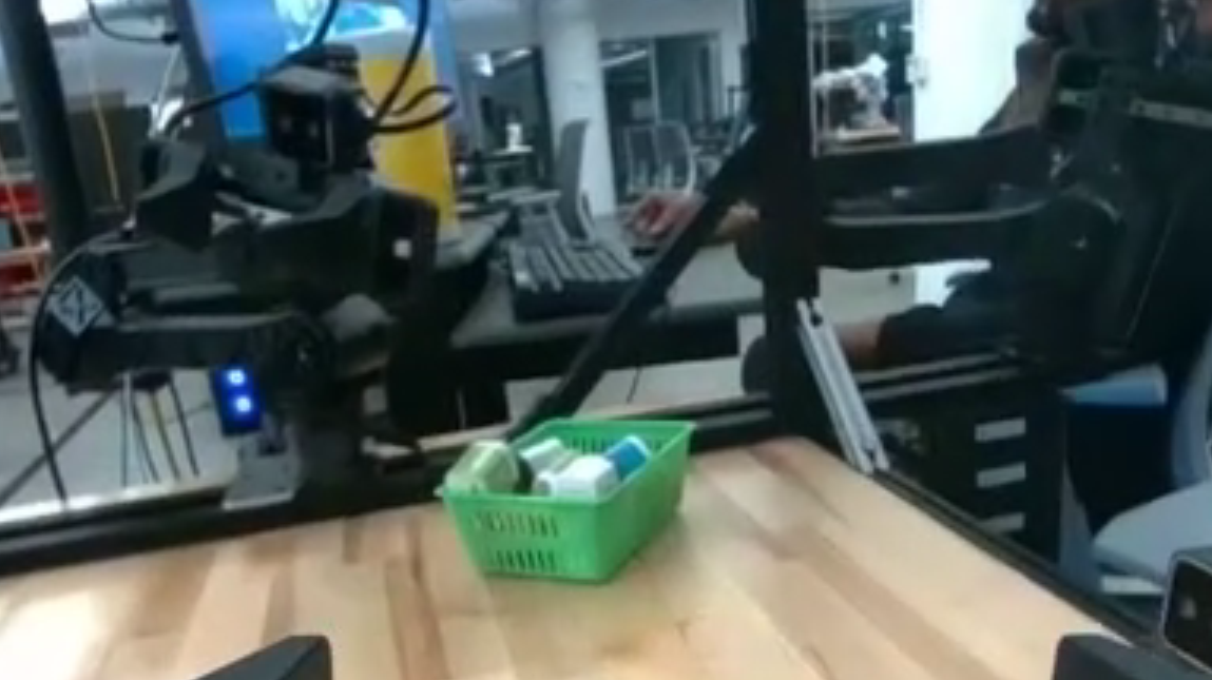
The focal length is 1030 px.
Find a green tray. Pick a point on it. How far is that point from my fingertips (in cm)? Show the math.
Where the fingertips would meet: at (699, 672), depth ~ 11.0 cm
Green tray: at (536, 536), depth ~ 59.2 cm
Ahead = object depth - fingertip depth = 59.2 - 11.0 = 48.2 cm
Right of the fingertips ~ -4.9 cm
Down from the fingertips ~ 0.5 cm
Distance = sqrt(ahead**2 + right**2 + down**2) = sqrt(48.2**2 + (-4.9)**2 + 0.5**2) = 48.5 cm
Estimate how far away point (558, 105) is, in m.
4.27
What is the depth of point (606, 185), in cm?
442.8
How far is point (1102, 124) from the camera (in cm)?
79.9
